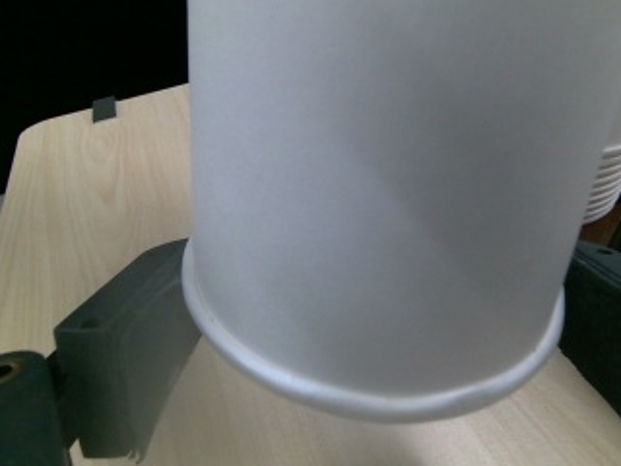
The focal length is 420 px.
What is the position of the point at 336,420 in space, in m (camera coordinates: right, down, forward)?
(0.010, 0.072, 0.161)

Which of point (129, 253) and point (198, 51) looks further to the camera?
point (129, 253)

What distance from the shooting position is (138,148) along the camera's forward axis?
0.34m

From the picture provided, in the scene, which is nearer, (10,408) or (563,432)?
(10,408)

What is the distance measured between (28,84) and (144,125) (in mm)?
920

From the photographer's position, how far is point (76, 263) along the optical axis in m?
0.25

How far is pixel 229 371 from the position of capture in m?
0.18

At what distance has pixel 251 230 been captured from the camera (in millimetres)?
60

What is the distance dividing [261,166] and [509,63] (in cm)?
3.3

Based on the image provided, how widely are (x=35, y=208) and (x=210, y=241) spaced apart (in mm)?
282

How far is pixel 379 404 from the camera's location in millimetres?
61

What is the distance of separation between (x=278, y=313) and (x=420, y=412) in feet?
0.08

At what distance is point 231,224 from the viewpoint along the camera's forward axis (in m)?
0.06

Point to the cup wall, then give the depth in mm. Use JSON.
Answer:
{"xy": [389, 183], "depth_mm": 52}

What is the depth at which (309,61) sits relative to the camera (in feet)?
0.16

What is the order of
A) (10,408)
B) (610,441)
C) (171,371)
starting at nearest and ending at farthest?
(10,408) → (171,371) → (610,441)

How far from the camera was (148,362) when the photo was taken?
0.07m

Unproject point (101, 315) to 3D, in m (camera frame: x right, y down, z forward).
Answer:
(-0.032, 0.013, 0.066)
